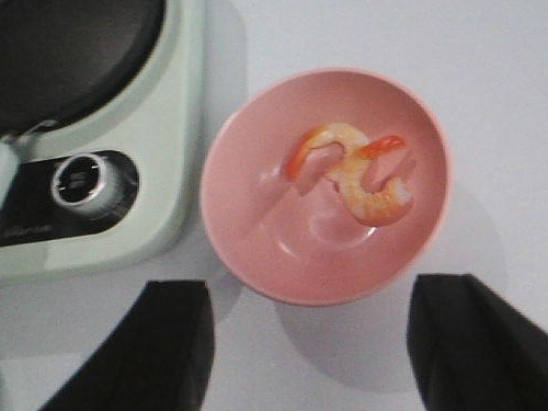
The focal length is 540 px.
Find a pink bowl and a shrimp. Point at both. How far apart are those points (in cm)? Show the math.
Pink bowl: at (289, 238), depth ≈ 32.8 cm
Shrimp: at (374, 209), depth ≈ 31.6 cm
Difference across the image ≈ 5.3 cm
Depth difference = 32.8 − 31.6 = 1.2 cm
Straight-line distance = √(difference across the image² + depth difference²) = √(5.3² + 1.2²) = 5.4 cm
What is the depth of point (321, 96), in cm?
32.0
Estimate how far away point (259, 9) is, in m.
0.415
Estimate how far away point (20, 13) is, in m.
0.390
